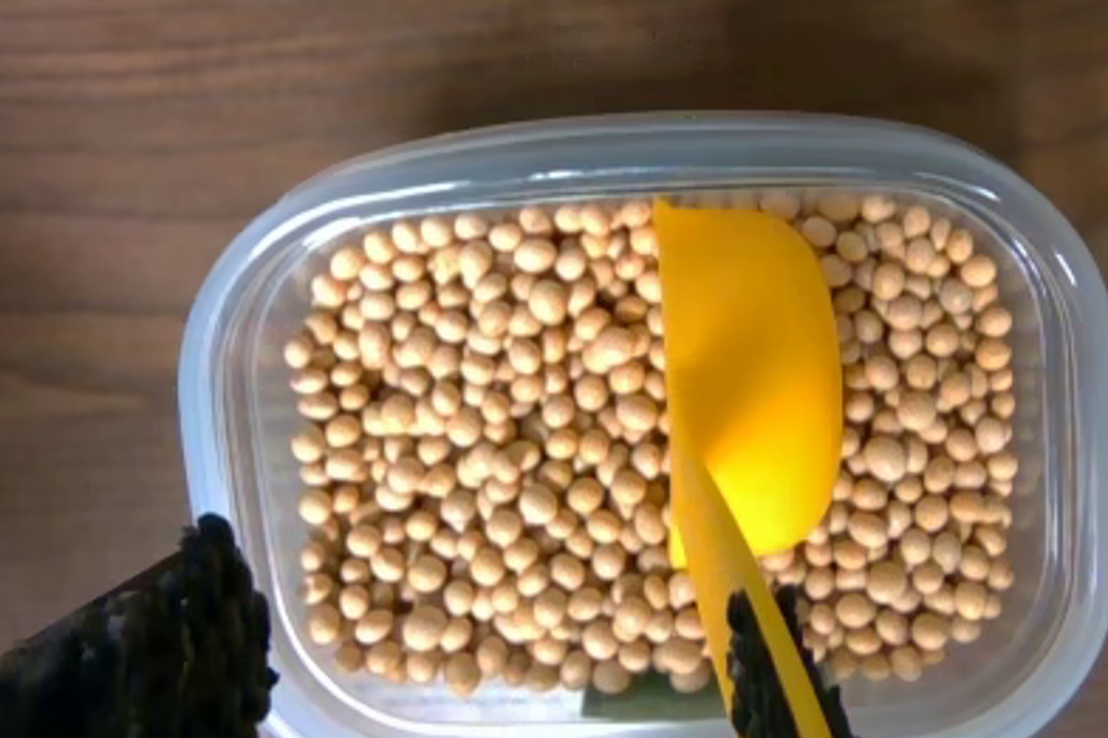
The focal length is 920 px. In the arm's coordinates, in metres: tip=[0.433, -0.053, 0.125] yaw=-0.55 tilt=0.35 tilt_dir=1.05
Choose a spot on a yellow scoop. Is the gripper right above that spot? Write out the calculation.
Yellow scoop: at (747, 306)
Going straight down, the gripper lands at: (690, 465)
Gap right in the picture: about 0.009 m
Gap up in the picture: about 0.023 m
Picture right, in the arm's axes = (cos(yaw), sin(yaw)) = (cos(-0.55), sin(-0.55)) = (0.853, -0.523)
Picture up, in the arm's axes = (-sin(yaw), cos(yaw)) = (0.523, 0.853)
Move = gap right * picture right + gap up * picture up = 0.009 * (0.853, -0.523) + 0.023 * (0.523, 0.853) = (0.020, 0.015) m
Target = tip + move = (0.433, -0.053) + (0.020, 0.015) = (0.453, -0.038) m
Length of the move = sqrt(0.020^2 + 0.015^2) = 0.025 m
Lined up (within 0.02 m)? 0.025 >= 0.02, so no
